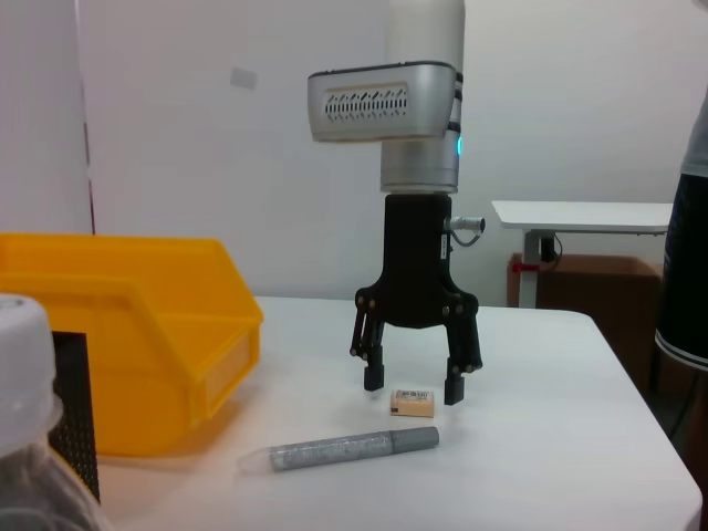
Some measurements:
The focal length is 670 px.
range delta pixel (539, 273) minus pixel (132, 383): 1.947 m
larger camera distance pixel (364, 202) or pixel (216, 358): pixel (364, 202)
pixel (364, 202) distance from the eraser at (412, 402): 0.372 m
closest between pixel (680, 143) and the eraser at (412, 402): the eraser at (412, 402)
